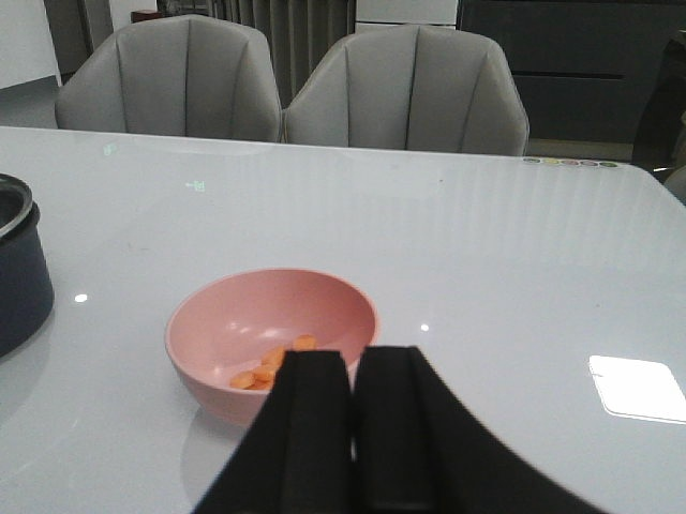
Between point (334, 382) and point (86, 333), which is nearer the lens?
Point (334, 382)
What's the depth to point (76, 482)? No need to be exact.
Around 30 centimetres
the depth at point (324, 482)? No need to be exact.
Around 8 centimetres
